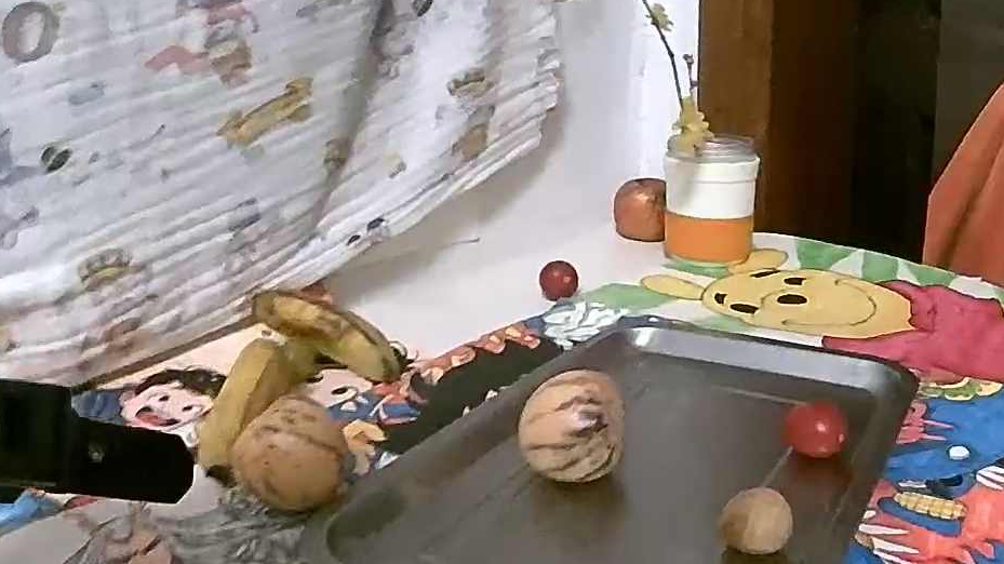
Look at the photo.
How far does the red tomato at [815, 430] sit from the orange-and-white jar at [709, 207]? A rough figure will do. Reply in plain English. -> From the orange-and-white jar at [709, 207] to the red tomato at [815, 430] it is 34 cm.
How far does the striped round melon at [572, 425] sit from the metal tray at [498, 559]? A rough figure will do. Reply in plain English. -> From the metal tray at [498, 559] to the striped round melon at [572, 425] it is 7 cm.
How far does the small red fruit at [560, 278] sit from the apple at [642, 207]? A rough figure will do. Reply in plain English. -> From the apple at [642, 207] to the small red fruit at [560, 278] it is 18 cm.
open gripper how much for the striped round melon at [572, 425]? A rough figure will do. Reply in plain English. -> The physical width of the striped round melon at [572, 425] comes out to 5 cm.
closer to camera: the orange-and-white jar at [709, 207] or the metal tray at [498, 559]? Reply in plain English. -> Looking at the orange-and-white jar at [709, 207] and the metal tray at [498, 559], the camera sits closer to the metal tray.
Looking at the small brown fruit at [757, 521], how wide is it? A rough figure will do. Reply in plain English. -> Side to side, the width of the small brown fruit at [757, 521] is about 3 cm.
